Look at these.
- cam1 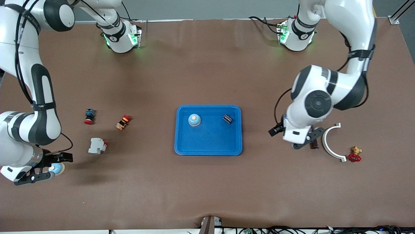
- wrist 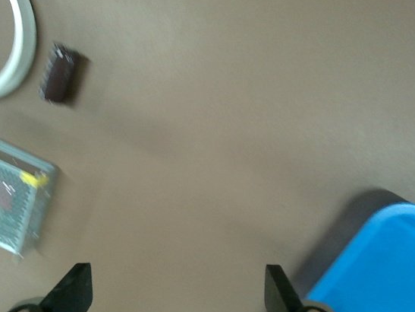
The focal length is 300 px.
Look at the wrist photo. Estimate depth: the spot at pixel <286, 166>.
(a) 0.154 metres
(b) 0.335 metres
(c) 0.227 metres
(b)
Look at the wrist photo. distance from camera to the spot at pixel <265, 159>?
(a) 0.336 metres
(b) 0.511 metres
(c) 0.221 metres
(a)
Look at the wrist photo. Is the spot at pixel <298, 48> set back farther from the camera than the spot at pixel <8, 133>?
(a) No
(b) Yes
(a)
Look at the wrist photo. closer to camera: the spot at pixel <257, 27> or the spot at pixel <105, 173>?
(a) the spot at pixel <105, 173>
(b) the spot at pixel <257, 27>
(b)
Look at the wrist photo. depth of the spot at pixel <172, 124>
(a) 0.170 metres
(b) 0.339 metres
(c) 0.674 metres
(b)
